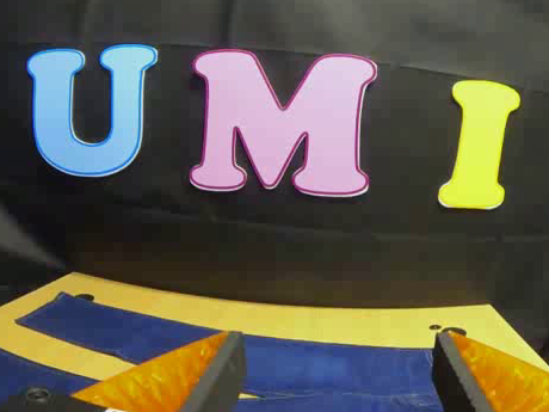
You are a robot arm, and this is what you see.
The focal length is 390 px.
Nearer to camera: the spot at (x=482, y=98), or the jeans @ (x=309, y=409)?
It's the jeans @ (x=309, y=409).

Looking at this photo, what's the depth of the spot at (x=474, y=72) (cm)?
It's roughly 67.8 cm from the lens.

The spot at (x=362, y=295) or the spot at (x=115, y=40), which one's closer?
The closer one is the spot at (x=115, y=40).

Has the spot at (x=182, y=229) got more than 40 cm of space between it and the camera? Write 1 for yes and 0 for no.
1

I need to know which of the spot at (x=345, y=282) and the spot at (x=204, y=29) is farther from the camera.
The farther one is the spot at (x=345, y=282).

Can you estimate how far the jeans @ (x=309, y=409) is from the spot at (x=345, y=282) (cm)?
roughly 39.4 cm

